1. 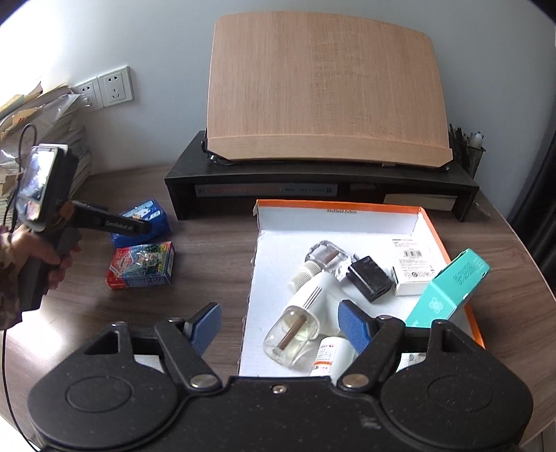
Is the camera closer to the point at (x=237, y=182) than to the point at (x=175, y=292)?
No.
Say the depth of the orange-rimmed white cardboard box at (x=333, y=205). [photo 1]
Around 31.9 centimeters.
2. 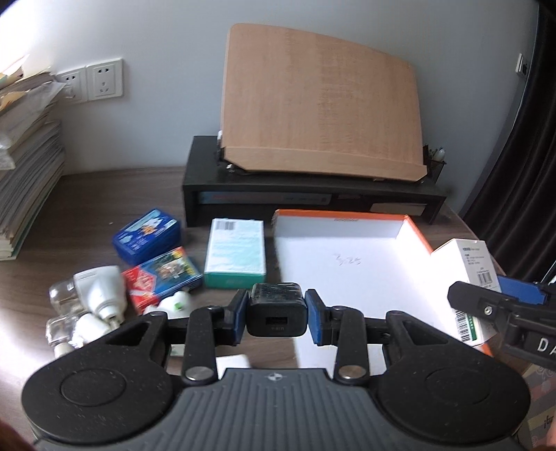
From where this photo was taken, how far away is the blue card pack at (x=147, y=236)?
Around 30.7 centimeters.
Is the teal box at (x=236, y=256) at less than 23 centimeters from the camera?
No.
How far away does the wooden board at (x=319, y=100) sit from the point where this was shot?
Around 37.8 centimeters.
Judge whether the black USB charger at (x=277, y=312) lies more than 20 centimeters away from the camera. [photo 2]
No.
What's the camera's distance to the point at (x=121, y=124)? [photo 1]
Around 45.9 centimeters.
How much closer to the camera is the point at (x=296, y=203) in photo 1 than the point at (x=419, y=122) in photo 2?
10.6 centimeters.
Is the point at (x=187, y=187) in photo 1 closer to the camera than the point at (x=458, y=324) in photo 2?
No.
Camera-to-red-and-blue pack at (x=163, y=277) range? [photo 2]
Around 27.9 centimeters.
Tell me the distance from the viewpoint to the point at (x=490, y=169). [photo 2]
Around 67.7 centimeters.
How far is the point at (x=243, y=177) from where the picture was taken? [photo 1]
Around 32.6 centimeters.
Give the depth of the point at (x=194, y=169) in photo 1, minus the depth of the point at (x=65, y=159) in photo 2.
-9.9 centimeters.
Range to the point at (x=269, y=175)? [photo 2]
Around 37.0 centimeters.
